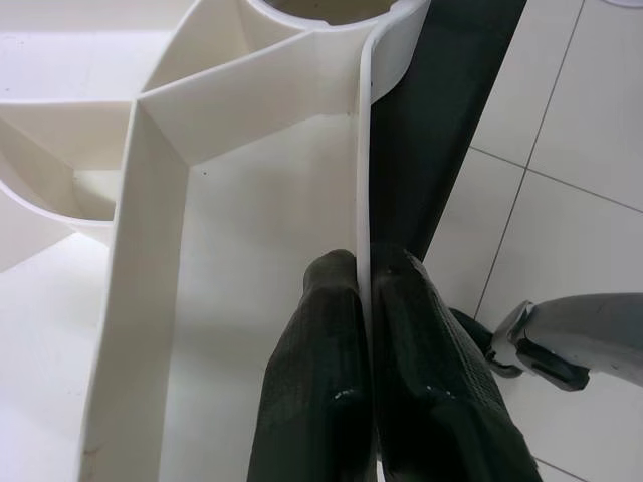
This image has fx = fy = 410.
Okay, pixel (x=256, y=265) versus pixel (x=76, y=191): which one's closer to the camera? Reply in plain English.
=> Between pixel (x=256, y=265) and pixel (x=76, y=191), the one that comes first in depth is pixel (x=256, y=265).
Which is nearest the camera out of pixel (x=366, y=230) and pixel (x=273, y=159)? Reply in plain English.
=> Weighing pixel (x=366, y=230) against pixel (x=273, y=159) for camera distance, the nearer is pixel (x=366, y=230).
Is pixel (x=83, y=170) set back farther from the camera than pixel (x=598, y=17)?
=> no
How far is pixel (x=569, y=48) from me, looking through this camera, in mm? Reply in plain English.
=> Pixel (x=569, y=48) appears at a camera distance of 946 millimetres.
